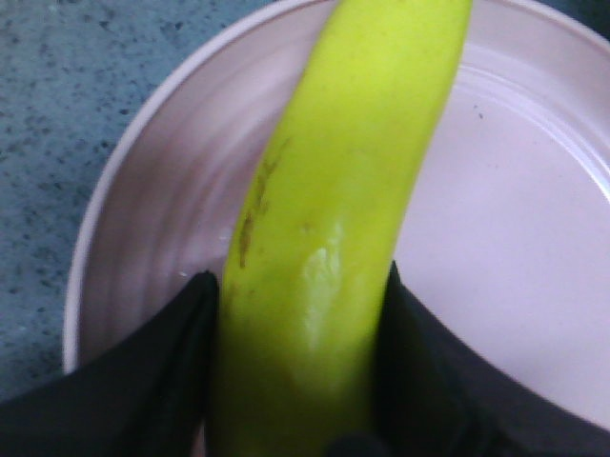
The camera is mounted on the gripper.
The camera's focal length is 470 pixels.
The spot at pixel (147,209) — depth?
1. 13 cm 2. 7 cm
1.
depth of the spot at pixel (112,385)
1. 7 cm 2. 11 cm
1.
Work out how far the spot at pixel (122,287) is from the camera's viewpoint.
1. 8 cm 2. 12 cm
2.
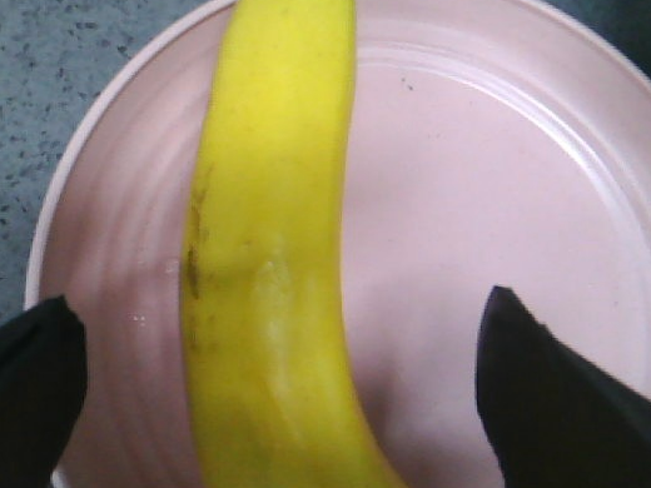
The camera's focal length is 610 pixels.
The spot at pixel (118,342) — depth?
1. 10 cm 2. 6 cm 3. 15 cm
3.
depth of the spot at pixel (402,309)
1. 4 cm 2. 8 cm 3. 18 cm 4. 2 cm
3.
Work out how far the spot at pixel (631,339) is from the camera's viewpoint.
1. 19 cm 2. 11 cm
1.
